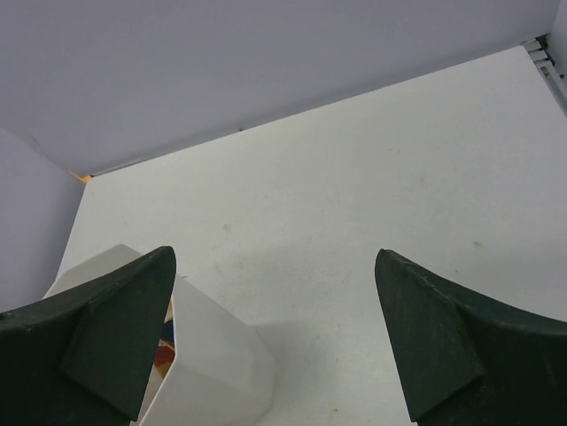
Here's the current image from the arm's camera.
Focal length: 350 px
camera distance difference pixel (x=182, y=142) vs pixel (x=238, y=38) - 248 mm
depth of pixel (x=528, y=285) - 460 mm
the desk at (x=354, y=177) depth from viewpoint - 650 mm
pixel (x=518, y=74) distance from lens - 623 mm
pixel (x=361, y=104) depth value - 733 mm
